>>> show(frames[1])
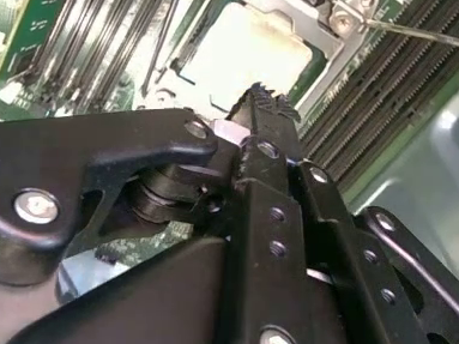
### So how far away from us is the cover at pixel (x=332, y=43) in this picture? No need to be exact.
The cover at pixel (x=332, y=43) appears at a camera distance of 195 mm.

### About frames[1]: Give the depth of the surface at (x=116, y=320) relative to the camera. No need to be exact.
The range from the camera to the surface at (x=116, y=320) is 64 mm.

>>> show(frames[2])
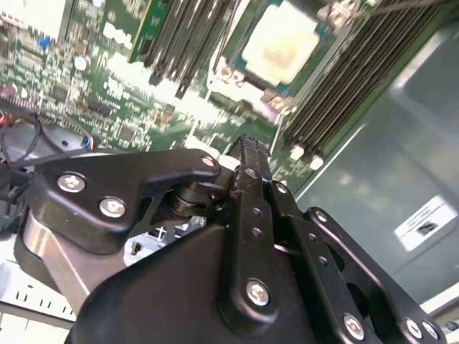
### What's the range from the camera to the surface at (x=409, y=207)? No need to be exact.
The surface at (x=409, y=207) lies at roughly 161 mm from the camera.

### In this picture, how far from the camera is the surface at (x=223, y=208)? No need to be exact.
The distance between the lens and the surface at (x=223, y=208) is 102 mm.

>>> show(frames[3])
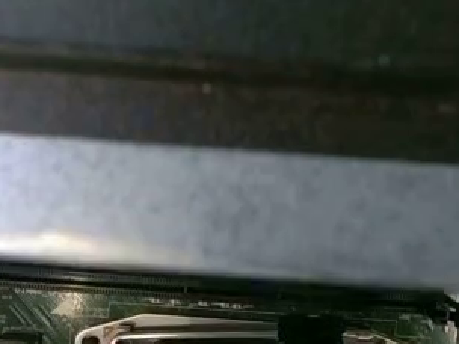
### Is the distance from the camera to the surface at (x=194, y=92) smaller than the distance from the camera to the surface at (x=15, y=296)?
Yep.

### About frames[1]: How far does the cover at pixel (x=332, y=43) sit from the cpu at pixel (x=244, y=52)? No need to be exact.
A string stretched from the cpu at pixel (x=244, y=52) to the cover at pixel (x=332, y=43) would measure 37 mm.

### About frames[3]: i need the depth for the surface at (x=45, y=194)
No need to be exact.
Seen from the camera, the surface at (x=45, y=194) lies at a depth of 33 mm.

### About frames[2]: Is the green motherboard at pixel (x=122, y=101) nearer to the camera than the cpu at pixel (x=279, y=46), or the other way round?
Of the green motherboard at pixel (x=122, y=101) and the cpu at pixel (x=279, y=46), the one nearer the lens is the cpu.

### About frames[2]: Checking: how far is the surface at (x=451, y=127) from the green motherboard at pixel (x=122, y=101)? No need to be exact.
The straight-line distance between the surface at (x=451, y=127) and the green motherboard at pixel (x=122, y=101) is 223 mm.

